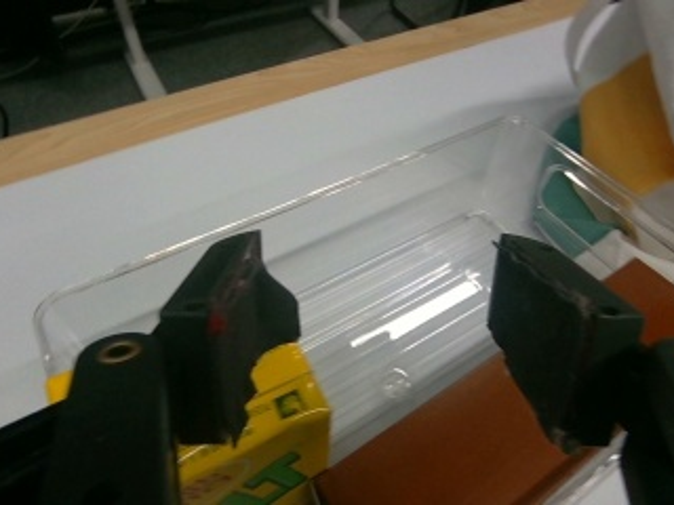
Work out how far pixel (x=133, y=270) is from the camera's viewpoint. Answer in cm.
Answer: about 18.6 centimeters
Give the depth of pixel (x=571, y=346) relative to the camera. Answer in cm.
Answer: about 7.5 centimeters
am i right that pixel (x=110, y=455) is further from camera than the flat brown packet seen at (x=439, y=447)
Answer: no
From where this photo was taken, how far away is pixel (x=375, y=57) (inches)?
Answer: about 19.5 inches
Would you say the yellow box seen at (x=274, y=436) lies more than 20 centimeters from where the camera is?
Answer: no
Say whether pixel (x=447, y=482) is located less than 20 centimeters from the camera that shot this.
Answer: yes
